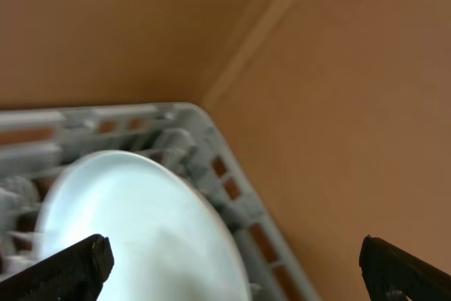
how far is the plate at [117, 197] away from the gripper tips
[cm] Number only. 18.8
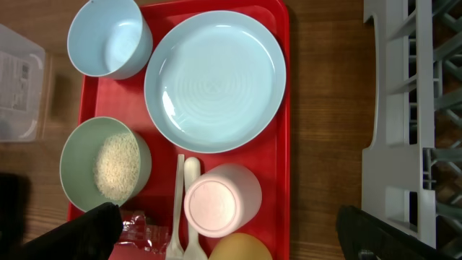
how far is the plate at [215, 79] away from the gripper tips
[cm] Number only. 24.2
